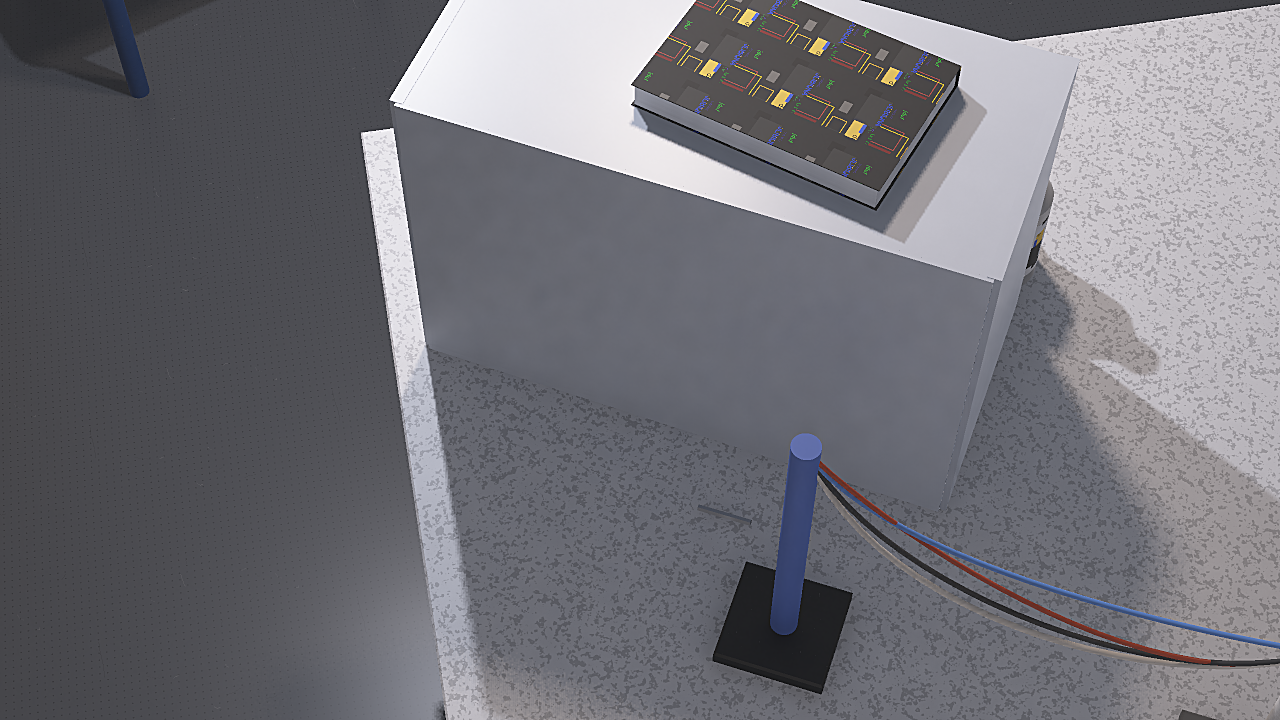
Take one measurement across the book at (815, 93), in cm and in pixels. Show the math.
True span ≈ 21.5 cm
Endpoints: (672, 32), (922, 139)
Apparent span = √((922 − 672)² + (139 − 32)²) = 272 px
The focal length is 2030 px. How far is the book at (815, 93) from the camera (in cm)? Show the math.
Depth = focal length × true span ÷ apparent span = 2030 × 21.5 ÷ 272 = 160.5 cm
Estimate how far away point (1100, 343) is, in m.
1.840
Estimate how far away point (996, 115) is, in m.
1.561
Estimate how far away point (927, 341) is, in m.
1.554
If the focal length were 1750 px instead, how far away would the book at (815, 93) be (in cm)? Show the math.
Depth = focal length × true span ÷ apparent span = 1750 × 21.5 ÷ 272 = 138.3 cm
